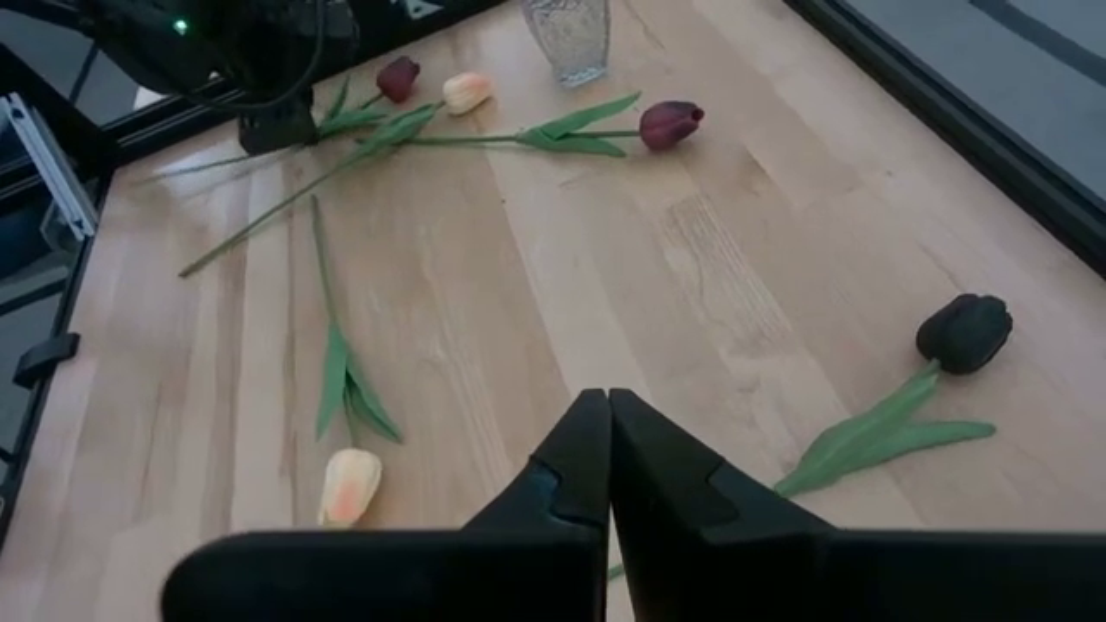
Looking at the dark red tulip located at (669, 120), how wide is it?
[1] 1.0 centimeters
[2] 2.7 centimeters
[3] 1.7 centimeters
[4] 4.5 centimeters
4

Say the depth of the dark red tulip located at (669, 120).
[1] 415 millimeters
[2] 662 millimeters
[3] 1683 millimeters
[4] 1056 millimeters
1

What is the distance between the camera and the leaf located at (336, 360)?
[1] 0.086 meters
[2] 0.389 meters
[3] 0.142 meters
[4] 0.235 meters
2

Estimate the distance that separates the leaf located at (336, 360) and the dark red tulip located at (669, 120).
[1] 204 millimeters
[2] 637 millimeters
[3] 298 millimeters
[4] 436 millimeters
3

